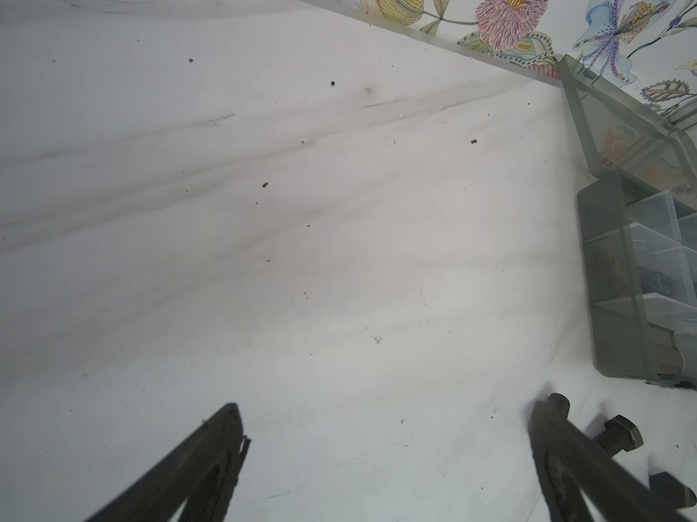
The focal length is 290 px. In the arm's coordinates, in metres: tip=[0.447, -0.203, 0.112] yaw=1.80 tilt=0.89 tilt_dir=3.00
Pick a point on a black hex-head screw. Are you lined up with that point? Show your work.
Black hex-head screw: at (619, 437)
Going straight down, the gripper lands at: (323, 394)
Gap right in the image ~ 0.243 m
Gap up in the image ~ -0.038 m
Image right, in the arm's axes = (cos(yaw), sin(yaw)) = (cos(1.80), sin(1.80)) = (-0.227, 0.974)
Image up, in the arm's axes = (-sin(yaw), cos(yaw)) = (-0.974, -0.227)
Move = gap right * image right + gap up * image up = 0.243 * (-0.227, 0.974) + (-0.038) * (-0.974, -0.227) = (-0.018, 0.245) m
Goal = tip + move = (0.447, -0.203) + (-0.018, 0.245) = (0.429, 0.042) m
Length of the move = sqrt((-0.018)**2 + 0.245**2) = 0.246 m
Lined up (within 0.02 m)? 0.246 >= 0.02, so no
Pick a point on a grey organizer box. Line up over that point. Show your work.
Grey organizer box: at (689, 327)
Going straight down, the gripper lands at: (323, 394)
Gap right in the image ~ 0.381 m
Gap up in the image ~ 0.050 m
Image right, in the arm's axes = (cos(yaw), sin(yaw)) = (cos(1.80), sin(1.80)) = (-0.227, 0.974)
Image up, in the arm's axes = (-sin(yaw), cos(yaw)) = (-0.974, -0.227)
Move = gap right * image right + gap up * image up = 0.381 * (-0.227, 0.974) + 0.050 * (-0.974, -0.227) = (-0.135, 0.360) m
Goal = tip + move = (0.447, -0.203) + (-0.135, 0.360) = (0.312, 0.157) m
Length of the move = sqrt((-0.135)**2 + 0.360**2) = 0.384 m
Lined up already (within 0.02 m)? 0.384 >= 0.02, so no
